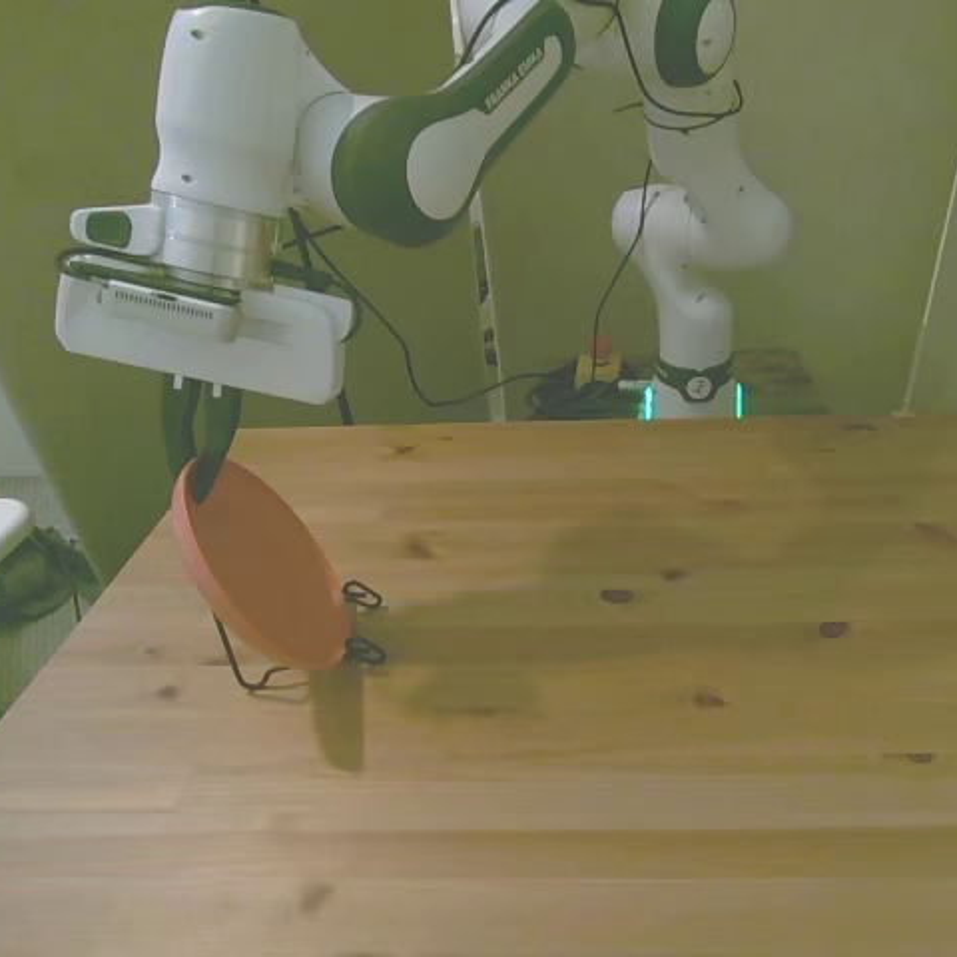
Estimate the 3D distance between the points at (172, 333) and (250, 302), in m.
0.062
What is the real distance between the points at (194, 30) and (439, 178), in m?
0.169
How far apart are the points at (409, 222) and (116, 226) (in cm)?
19.5
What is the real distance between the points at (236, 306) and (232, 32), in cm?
17.2
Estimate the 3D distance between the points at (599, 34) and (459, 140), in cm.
33.9
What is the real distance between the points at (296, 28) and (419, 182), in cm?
13.5
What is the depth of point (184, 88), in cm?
49.0
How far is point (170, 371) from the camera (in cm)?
57.2
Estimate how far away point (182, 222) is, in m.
0.512
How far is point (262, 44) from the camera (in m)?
0.497
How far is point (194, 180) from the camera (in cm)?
50.7
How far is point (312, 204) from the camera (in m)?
0.578
